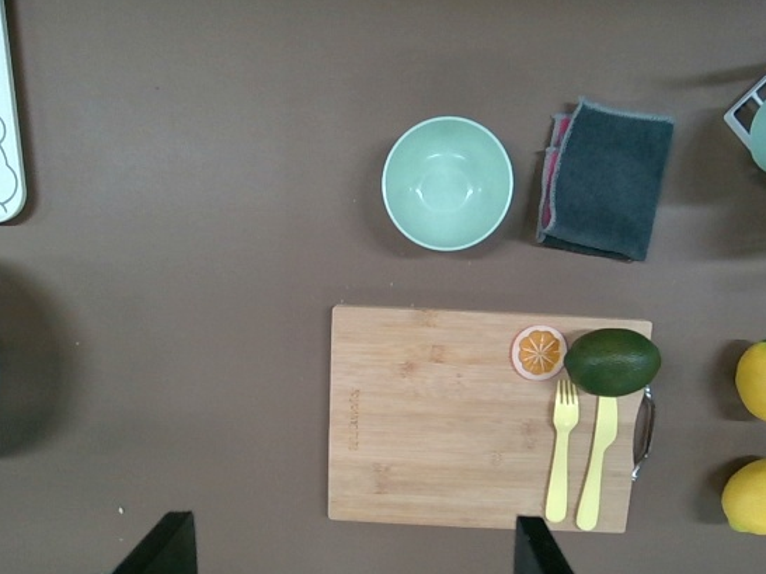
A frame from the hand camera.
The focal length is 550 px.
Is the orange slice too wide for fingers limited to a 1in opening? Answer: Yep
What is the camera-frame offset (left/right, up/down, forward/back) of the orange slice near (538,348) relative to the cutting board near (441,434)? Answer: 3.8in right; 3.6in up; 0.9in back
